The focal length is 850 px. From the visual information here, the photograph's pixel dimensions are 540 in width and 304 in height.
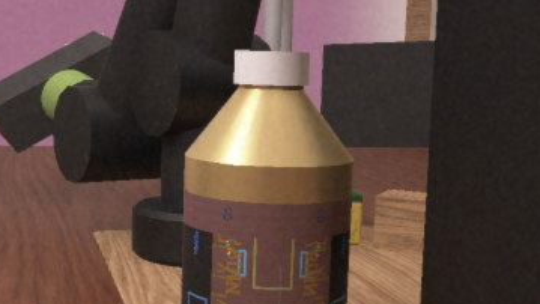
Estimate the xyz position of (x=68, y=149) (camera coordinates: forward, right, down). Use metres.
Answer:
(0.608, -0.147, -0.002)

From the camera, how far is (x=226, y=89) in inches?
21.49

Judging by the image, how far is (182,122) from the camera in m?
0.540

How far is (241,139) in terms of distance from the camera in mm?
319

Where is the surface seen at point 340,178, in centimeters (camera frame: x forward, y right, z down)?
(32.6, 2.7, 1.0)

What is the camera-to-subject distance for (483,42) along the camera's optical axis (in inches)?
15.94

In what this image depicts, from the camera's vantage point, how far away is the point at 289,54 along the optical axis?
1.074ft

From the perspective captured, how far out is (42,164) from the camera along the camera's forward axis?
1.040m

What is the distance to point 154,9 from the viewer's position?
555 millimetres

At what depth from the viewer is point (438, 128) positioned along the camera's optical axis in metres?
0.441

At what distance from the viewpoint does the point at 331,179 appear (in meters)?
0.322
